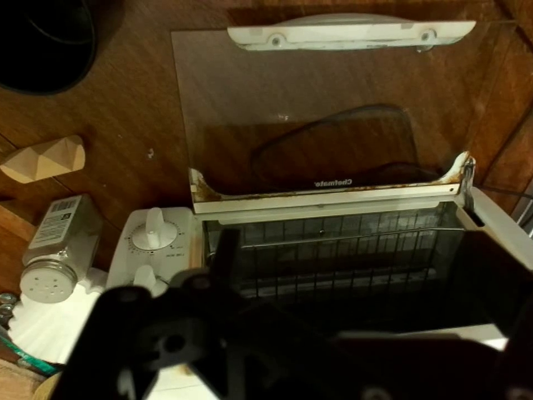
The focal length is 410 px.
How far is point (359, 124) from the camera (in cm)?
40.5
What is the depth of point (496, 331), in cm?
30.1
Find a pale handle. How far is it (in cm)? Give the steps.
Location: (352, 34)
Edges: (227, 32), (471, 30)
Apparent size = √((471 - 227)² + (32 - 30)²) = 244 px
Actual size ≈ 19.3 cm
Distance = focal length · actual size / apparent size = 410 · 19.3 / 244 = 32.4 cm
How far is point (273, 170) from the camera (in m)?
0.42
